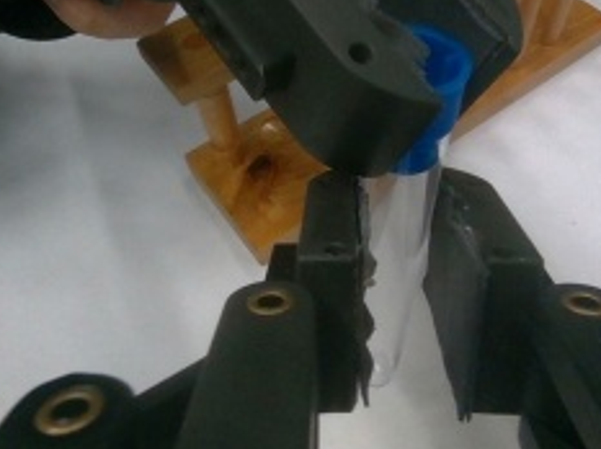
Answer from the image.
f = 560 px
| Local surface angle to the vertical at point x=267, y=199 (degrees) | 89 |
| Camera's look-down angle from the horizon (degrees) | 56 |
